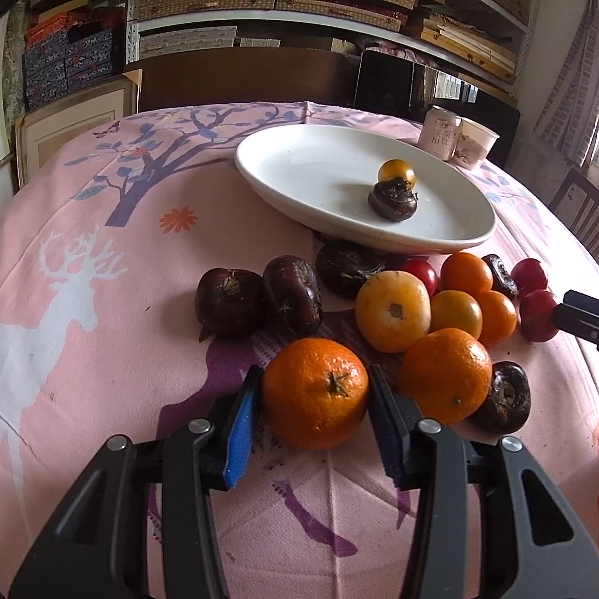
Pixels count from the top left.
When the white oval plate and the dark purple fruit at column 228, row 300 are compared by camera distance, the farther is the white oval plate.
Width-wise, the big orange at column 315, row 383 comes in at 40 millimeters.
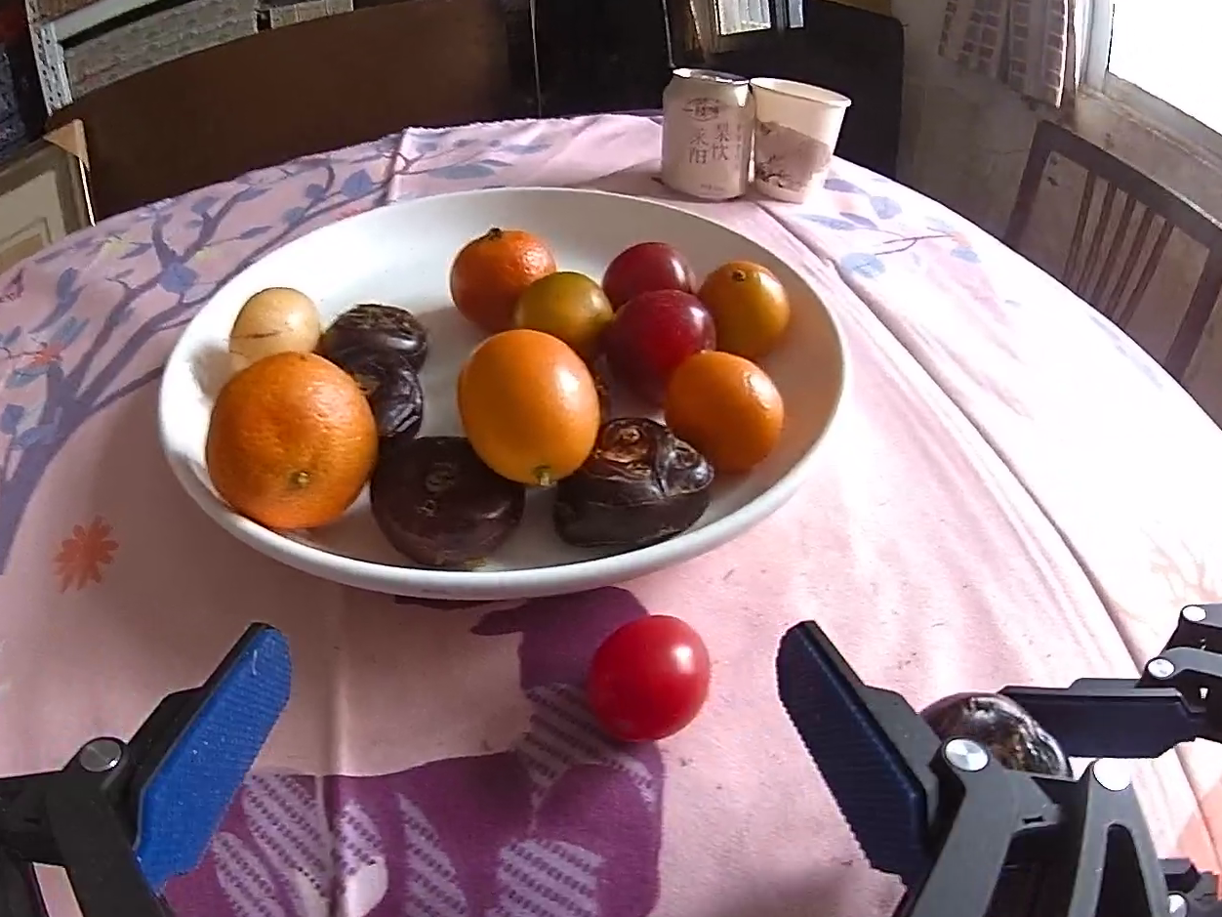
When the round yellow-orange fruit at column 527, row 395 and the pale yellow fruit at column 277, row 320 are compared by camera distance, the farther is the pale yellow fruit.
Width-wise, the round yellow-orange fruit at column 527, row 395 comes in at 35 millimeters.
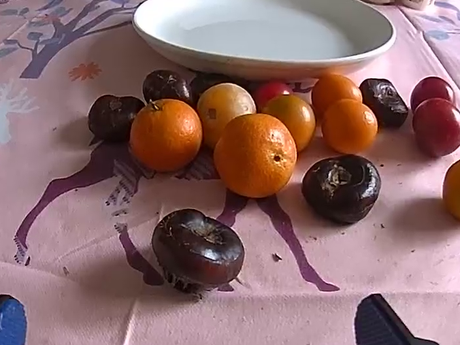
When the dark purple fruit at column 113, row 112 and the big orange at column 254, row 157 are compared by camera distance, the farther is the dark purple fruit.
